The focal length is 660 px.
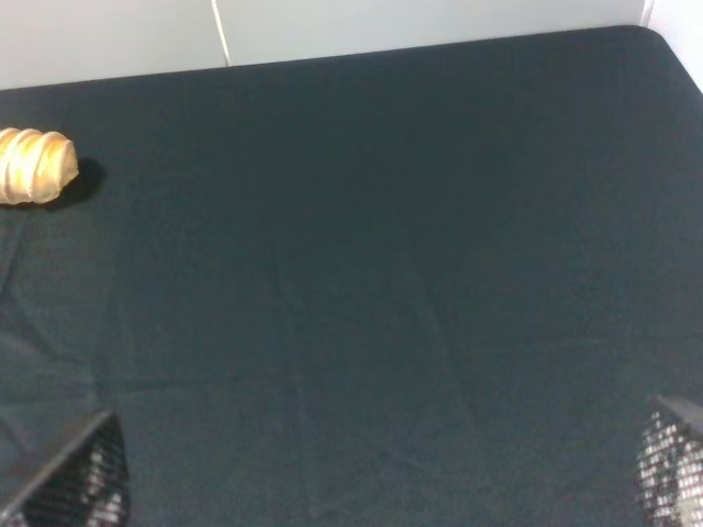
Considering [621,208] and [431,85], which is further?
[431,85]

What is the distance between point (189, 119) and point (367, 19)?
0.197 meters

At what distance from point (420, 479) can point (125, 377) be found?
19.2 cm

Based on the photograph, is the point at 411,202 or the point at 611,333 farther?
the point at 411,202

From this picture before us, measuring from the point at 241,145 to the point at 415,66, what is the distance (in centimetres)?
19.5

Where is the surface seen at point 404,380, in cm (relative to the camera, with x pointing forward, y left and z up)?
(39.7, -3.4, -6.7)

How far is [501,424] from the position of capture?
373 millimetres

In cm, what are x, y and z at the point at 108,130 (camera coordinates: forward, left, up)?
(59.8, 21.5, 12.4)

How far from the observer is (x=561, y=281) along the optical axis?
442 mm

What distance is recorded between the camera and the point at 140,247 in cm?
49.3

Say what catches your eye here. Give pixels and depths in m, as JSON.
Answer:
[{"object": "roll", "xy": [35, 165], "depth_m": 0.504}]

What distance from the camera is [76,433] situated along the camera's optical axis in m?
0.098

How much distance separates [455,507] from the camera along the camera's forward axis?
13.47 inches

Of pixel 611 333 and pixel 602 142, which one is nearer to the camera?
pixel 611 333

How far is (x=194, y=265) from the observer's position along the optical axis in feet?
1.563

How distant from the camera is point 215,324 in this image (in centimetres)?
43.7

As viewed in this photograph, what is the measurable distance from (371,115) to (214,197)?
6.42 inches

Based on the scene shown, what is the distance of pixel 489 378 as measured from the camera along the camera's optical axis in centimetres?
39.4
